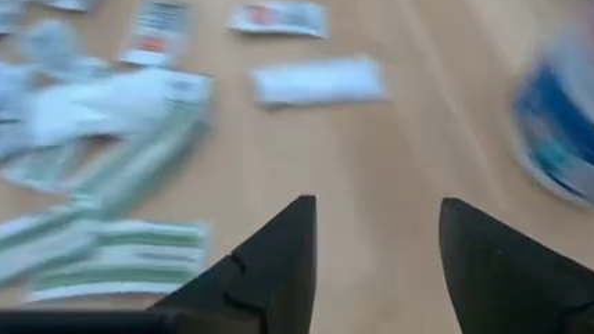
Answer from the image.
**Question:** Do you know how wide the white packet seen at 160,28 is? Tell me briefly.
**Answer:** The breadth of the white packet seen at 160,28 is about 4.0 cm.

